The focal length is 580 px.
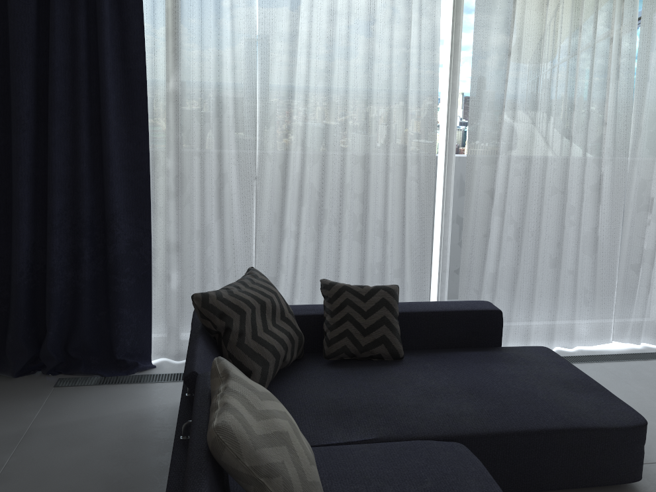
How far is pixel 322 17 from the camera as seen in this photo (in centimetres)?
333

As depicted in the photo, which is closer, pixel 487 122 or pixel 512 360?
pixel 512 360

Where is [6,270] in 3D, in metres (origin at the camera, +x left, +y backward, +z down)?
(1.80, -3.29, 0.13)

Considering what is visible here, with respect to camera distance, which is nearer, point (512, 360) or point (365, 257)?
point (512, 360)

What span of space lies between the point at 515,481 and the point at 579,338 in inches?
75.0

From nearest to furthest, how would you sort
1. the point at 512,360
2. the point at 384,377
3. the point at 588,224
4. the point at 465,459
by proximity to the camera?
the point at 465,459, the point at 384,377, the point at 512,360, the point at 588,224

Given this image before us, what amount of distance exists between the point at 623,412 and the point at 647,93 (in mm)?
2241

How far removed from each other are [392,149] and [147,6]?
5.39ft

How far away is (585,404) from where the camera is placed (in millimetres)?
2575

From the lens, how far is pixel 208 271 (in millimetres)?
3520

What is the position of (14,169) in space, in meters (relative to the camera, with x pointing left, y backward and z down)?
(1.67, -3.09, -0.41)

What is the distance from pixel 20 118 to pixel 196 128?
3.00 feet

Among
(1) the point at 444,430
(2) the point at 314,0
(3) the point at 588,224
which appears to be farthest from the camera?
(3) the point at 588,224

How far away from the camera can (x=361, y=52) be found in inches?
134

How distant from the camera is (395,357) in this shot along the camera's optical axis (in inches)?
114

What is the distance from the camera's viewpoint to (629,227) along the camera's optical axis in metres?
3.91

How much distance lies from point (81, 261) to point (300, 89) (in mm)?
1588

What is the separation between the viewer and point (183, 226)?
3.40 meters

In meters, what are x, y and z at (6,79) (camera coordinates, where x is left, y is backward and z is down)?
(1.73, -3.07, -0.89)

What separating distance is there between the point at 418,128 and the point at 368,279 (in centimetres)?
99

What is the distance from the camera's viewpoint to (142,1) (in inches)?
121

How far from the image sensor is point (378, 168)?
3582 millimetres

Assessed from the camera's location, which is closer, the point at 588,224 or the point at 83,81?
the point at 83,81
